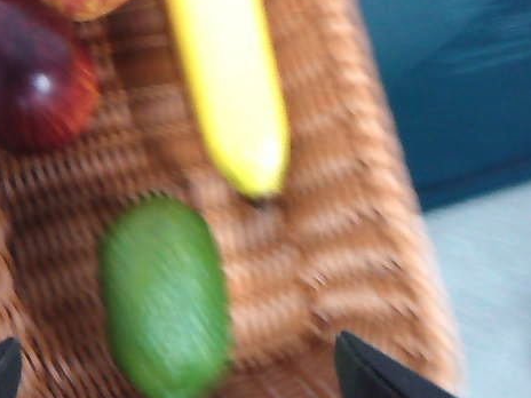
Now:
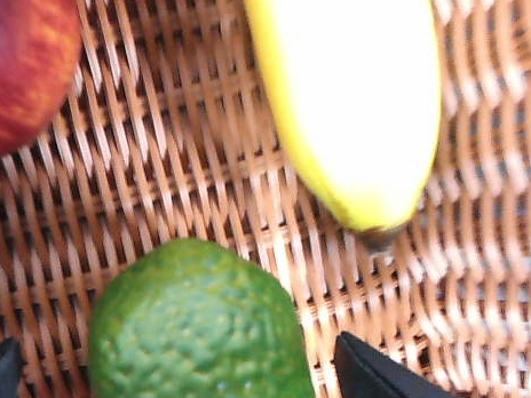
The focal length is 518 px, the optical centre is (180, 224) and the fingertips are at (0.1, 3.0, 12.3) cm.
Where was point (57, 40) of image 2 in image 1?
[90, 87]
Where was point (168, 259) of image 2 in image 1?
[147, 205]
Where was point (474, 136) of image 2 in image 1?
[309, 152]
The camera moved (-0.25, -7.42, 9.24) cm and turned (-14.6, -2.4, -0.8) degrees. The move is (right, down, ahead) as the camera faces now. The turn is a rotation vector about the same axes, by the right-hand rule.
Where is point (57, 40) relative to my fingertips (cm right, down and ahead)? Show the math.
Same point in image 1: (90, 87)
Lens distortion: small
Corrected for the turn = (90, 87) rotated by (14.6, 2.4, 0.8) degrees = (107, -68)
Disparity in y = -68 - 40 = -108 px
Pixels from centre = -68 - 224 = -292 px
Depth = (focal length · move down - pixels from centre · move ahead) / disparity = (518 · (-7.42) - (-292) · 9.24) / (-108) = (-3843.56 - (-2698.08)) / (-108) = -1145.48 / (-108) = 10.6 cm
Right of the camera = (x - centre x) · depth / focal length = (57 - 180) · 10.6 / 518 = -2.5 cm
Down from the camera = (y - centre y) · depth / focal length = (40 - 224) · 10.6 / 518 = -3.8 cm
Offset = (right, down, depth) - fingertips = (-2.5, -3.8, 10.6) - (0.1, 3.0, 12.3) = (-2.6, -6.8, -1.7) cm
Would closing now pinch that exact spot? no
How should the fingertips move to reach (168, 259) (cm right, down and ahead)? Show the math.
Same point in image 1: (147, 205)
Lens distortion: small
Corrected for the turn = (147, 205) rotated by (14.6, 2.4, 0.8) degrees = (169, 68)
Disparity in y = 68 - 259 = -191 px
Pixels from centre = 68 - 224 = -156 px
Depth = (focal length · move down - pixels from centre · move ahead) / disparity = (518 · (-7.42) - (-156) · 9.24) / (-191) = (-3843.56 - (-1441.44)) / (-191) = -2402.12 / (-191) = 12.6 cm
Right of the camera = (x - centre x) · depth / focal length = (168 - 180) · 12.6 / 518 = -0.3 cm
Down from the camera = (y - centre y) · depth / focal length = (259 - 224) · 12.6 / 518 = 0.9 cm
Offset = (right, down, depth) - fingertips = (-0.3, 0.9, 12.6) - (0.1, 3.0, 12.3) = (-0.4, -2.1, 0.3) cm
Would closing now pinch that exact spot? no
